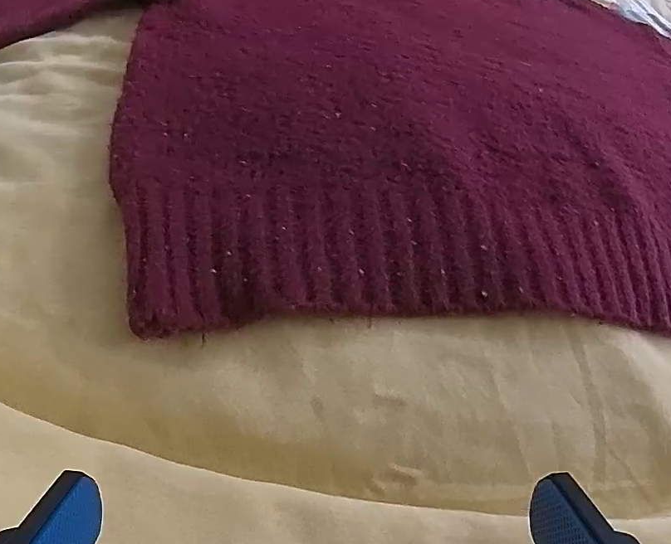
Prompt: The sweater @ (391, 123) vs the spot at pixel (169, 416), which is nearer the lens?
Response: The spot at pixel (169, 416).

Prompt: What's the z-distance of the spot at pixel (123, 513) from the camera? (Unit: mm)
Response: Roughly 148 mm.

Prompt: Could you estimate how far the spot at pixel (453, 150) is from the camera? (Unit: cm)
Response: Roughly 27.0 cm.

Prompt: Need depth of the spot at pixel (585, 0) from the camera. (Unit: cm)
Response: Roughly 45.6 cm.

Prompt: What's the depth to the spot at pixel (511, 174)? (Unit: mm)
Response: Roughly 271 mm.

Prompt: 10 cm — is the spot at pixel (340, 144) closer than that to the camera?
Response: Nope.

